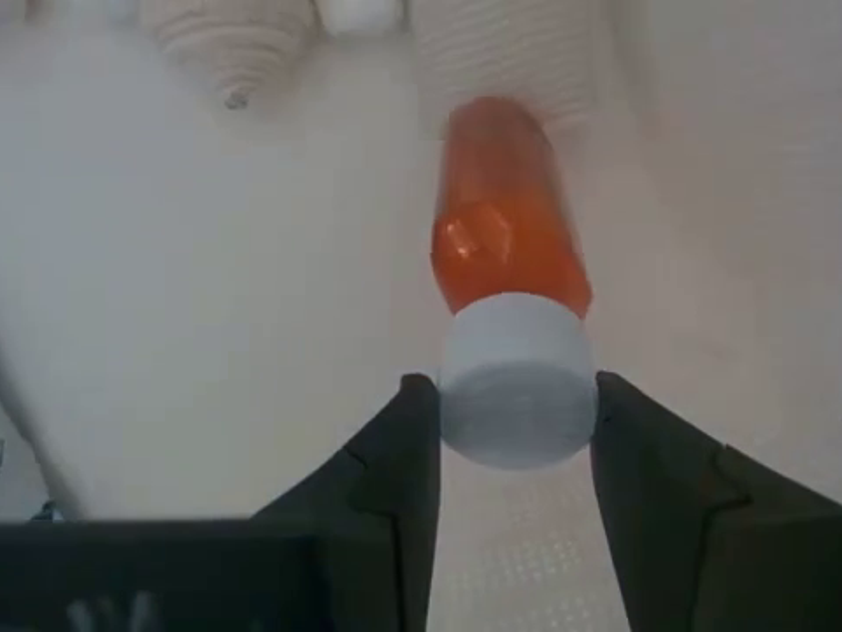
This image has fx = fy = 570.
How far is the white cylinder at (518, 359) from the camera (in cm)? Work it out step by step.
True size ≈ 3.0 cm
Opposite edges: (518, 294), (518, 467)
Apparent size = 467 − 294 = 173 px
Distance = focal length × true size ÷ apparent size = 570 × 3.0 ÷ 173 = 9.9 cm
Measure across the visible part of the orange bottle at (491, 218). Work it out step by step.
True size ≈ 2.9 cm
Opposite edges: (433, 235), (561, 199)
Apparent size = √((561 − 433)² + (235 − 199)²) = 133 px
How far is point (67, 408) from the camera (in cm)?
21.0
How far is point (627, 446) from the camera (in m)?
0.076
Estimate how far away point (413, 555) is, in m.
0.081
